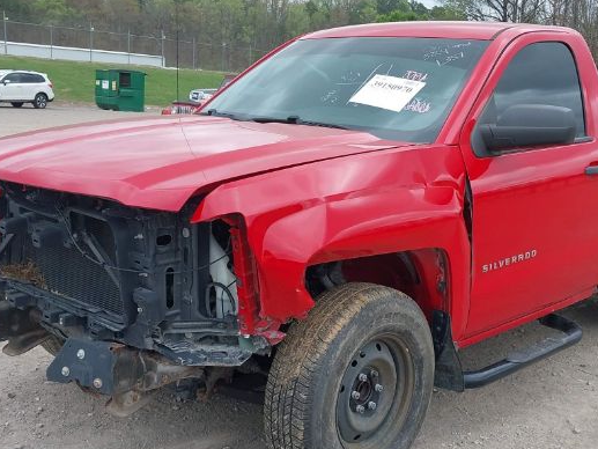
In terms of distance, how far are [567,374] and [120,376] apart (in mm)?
3053

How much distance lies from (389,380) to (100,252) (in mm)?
1380

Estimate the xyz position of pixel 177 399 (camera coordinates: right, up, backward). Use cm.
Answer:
(-66, -96, -440)

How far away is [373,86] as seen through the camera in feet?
13.4

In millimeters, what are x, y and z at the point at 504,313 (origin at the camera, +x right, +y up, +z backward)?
(1067, -459, -4082)

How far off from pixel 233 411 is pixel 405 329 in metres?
1.32

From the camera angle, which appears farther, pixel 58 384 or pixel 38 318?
pixel 58 384

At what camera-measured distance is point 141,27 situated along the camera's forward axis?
66460 mm

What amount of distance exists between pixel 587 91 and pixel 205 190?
274 centimetres

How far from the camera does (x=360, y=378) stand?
3451 mm

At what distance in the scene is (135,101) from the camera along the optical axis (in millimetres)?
36932

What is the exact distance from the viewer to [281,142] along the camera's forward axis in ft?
11.1

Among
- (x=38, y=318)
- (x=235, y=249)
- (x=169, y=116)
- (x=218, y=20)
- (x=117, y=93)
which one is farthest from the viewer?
(x=218, y=20)

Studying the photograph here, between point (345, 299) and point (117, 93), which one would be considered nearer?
point (345, 299)

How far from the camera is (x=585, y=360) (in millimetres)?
5222

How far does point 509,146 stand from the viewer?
12.0 ft

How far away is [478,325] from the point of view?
12.9 ft

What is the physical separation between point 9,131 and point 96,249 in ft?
70.6

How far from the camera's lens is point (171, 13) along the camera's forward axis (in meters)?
74.0

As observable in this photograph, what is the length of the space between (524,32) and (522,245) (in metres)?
1.16

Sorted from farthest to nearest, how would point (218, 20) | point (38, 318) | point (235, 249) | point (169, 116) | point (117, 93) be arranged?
point (218, 20), point (117, 93), point (169, 116), point (38, 318), point (235, 249)

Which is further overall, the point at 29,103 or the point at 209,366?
the point at 29,103

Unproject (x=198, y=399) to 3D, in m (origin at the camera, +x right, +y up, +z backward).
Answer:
(-0.49, -0.86, -3.93)
